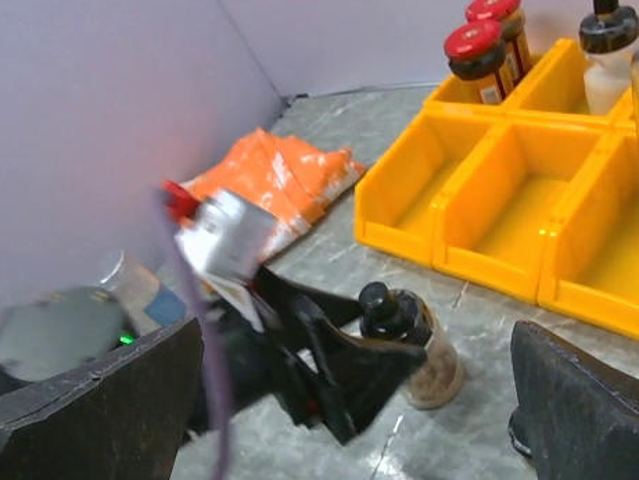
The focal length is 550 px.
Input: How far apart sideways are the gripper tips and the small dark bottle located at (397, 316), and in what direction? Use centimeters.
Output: 2.3 cm to the right
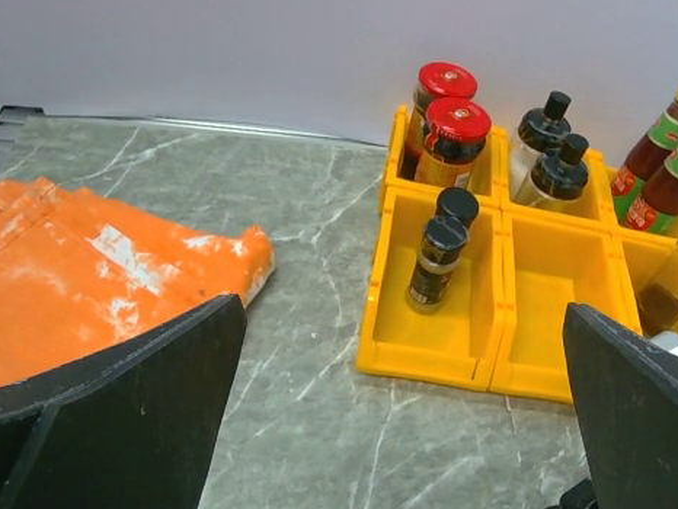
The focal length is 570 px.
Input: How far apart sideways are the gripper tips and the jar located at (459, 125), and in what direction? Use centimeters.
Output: 3.4 cm to the right
